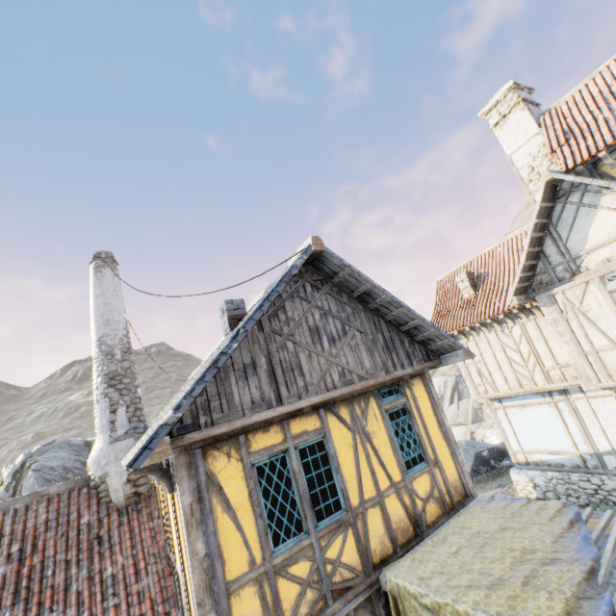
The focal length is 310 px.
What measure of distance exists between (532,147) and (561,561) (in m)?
12.5

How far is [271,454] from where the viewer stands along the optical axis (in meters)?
5.05

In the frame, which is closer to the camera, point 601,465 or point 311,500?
point 311,500

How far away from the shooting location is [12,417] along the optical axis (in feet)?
235

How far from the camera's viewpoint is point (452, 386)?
46.6 m

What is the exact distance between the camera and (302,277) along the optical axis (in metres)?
6.44

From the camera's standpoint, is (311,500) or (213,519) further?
(311,500)

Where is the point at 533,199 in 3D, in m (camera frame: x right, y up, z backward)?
(8.26, 3.96, -11.27)

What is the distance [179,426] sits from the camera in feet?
14.1

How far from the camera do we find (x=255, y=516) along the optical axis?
4.59 m

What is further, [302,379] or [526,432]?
[526,432]

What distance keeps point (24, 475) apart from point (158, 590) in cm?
1059

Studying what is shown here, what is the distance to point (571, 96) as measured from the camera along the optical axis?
1023cm

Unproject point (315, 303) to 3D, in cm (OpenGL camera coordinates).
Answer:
(15, 9, -633)

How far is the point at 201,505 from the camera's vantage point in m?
4.29

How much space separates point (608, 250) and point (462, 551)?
853 centimetres

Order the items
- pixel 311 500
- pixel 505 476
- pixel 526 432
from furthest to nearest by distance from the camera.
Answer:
pixel 505 476
pixel 526 432
pixel 311 500

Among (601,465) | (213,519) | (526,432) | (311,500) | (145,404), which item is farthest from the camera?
(145,404)

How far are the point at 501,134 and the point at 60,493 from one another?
18.0m

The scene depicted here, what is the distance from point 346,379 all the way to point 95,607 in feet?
20.5

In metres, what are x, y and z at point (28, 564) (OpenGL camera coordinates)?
(-5.54, -5.08, -6.10)

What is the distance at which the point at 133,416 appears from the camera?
27.3 feet

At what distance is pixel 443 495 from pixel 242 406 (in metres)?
4.73
